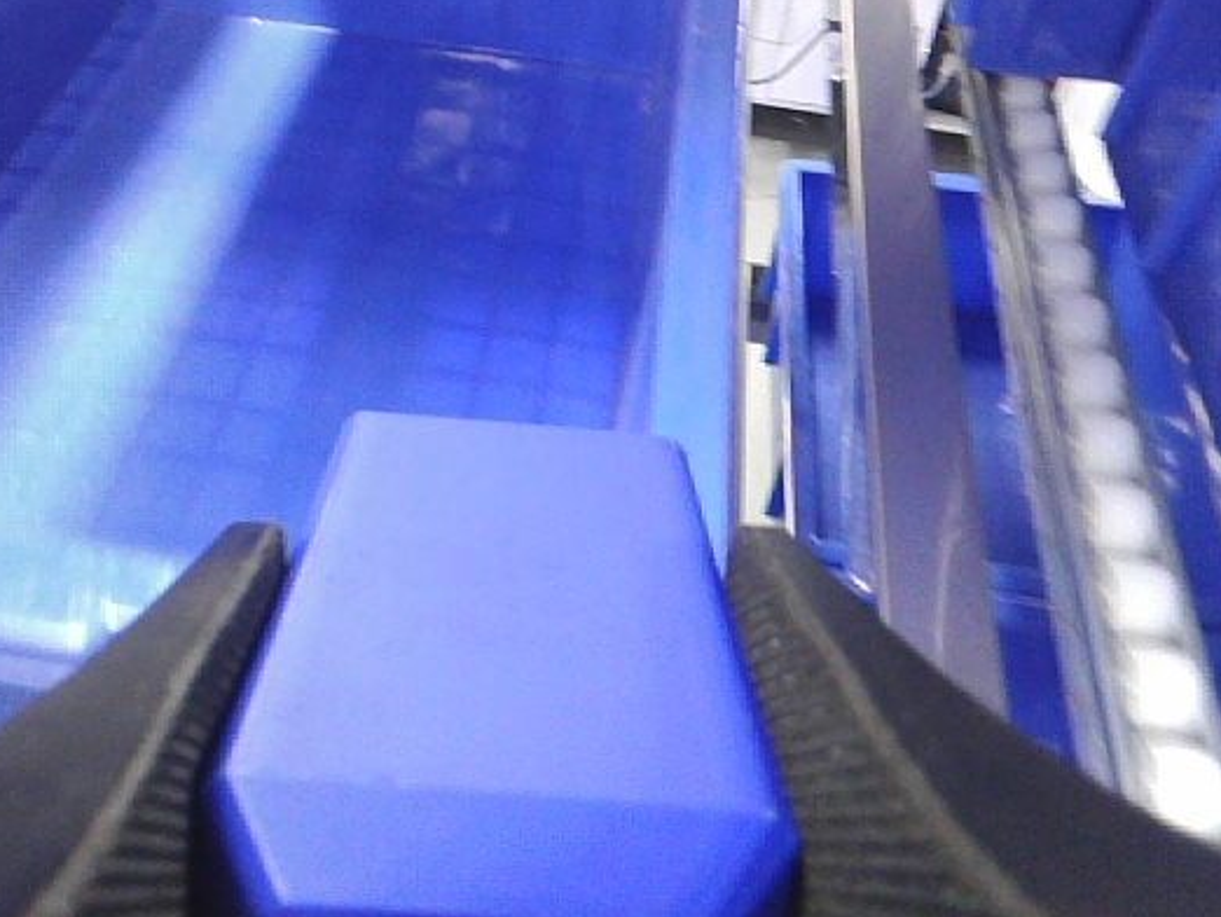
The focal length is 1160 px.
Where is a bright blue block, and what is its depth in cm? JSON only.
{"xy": [501, 665], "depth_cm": 8.9}
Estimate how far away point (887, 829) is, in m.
0.068
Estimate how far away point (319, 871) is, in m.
0.072
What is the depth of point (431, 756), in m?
0.079
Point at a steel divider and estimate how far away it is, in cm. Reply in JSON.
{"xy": [885, 267], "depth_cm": 52.1}
